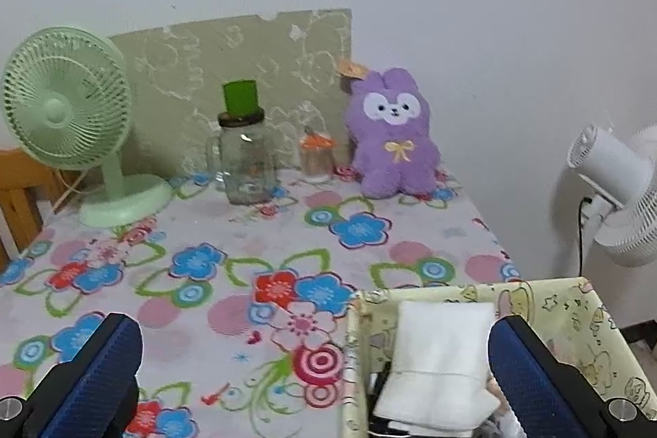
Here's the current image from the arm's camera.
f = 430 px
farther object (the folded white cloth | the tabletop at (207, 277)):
tabletop
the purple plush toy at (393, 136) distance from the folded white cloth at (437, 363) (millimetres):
444
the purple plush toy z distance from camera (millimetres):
639
